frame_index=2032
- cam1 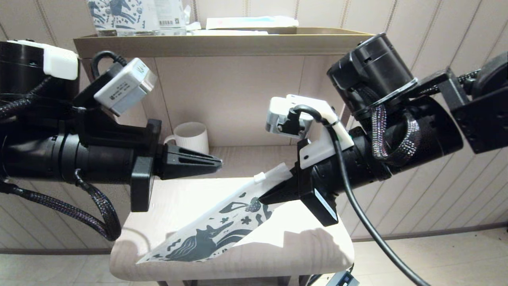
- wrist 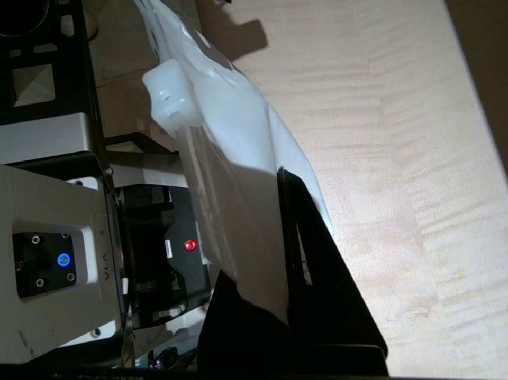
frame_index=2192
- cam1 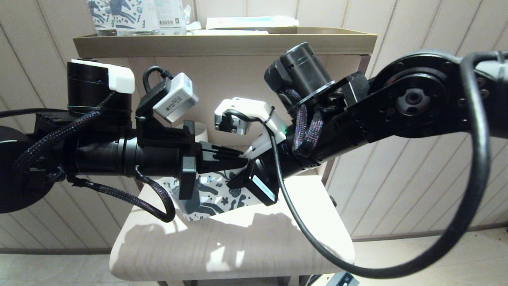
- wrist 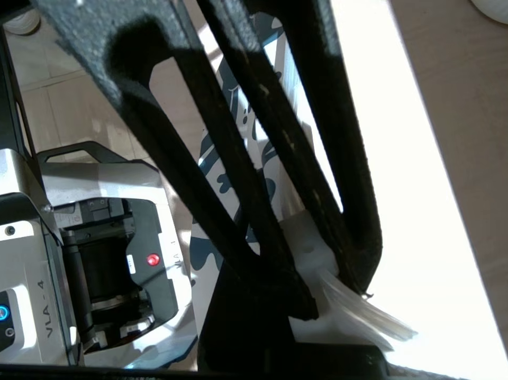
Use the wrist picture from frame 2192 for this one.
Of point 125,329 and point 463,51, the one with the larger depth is point 125,329.
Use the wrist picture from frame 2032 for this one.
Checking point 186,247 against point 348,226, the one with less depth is point 348,226.
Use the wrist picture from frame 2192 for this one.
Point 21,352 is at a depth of 312 mm.
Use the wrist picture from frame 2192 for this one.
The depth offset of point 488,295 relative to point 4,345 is -115 mm.
